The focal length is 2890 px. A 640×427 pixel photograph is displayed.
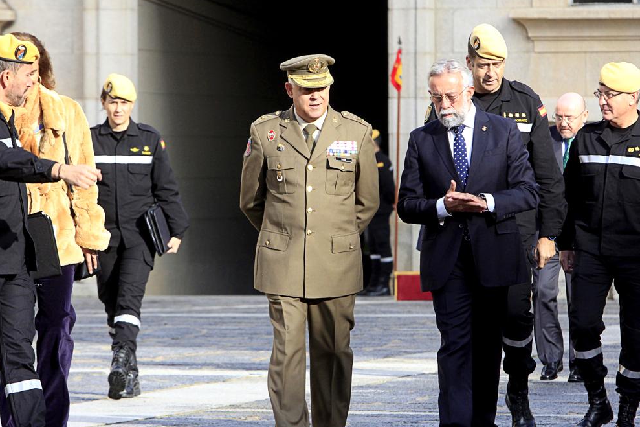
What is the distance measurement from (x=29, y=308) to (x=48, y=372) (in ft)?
3.72

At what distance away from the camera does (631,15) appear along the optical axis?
3562cm

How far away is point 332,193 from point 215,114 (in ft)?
98.3

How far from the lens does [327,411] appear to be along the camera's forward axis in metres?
13.6

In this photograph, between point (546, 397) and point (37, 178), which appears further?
point (546, 397)

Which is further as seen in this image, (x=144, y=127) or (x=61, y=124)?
(x=144, y=127)

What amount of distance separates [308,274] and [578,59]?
22.7 meters

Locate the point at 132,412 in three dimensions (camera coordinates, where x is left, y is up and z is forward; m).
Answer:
(1.09, -1.15, 16.79)

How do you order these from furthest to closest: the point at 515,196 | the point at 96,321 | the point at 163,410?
the point at 96,321
the point at 163,410
the point at 515,196

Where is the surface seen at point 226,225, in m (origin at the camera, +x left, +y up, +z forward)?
(1.45, -0.18, 44.65)

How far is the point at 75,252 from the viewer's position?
13183 mm

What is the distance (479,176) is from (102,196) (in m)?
5.65

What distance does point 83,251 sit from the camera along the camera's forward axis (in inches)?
541

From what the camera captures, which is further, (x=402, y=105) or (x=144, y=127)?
(x=402, y=105)

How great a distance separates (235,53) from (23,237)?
34.3m

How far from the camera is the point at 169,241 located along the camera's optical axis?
1873 cm

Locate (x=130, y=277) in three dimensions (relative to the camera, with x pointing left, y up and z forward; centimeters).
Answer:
(122, -41, 1859)

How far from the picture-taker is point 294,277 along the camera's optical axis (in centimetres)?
1376

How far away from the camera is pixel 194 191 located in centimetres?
4209

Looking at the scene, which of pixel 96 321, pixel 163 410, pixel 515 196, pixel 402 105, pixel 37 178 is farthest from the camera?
pixel 402 105

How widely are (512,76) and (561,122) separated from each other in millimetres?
16059

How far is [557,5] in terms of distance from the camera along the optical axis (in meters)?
36.1

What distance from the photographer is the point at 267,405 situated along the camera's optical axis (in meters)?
17.2
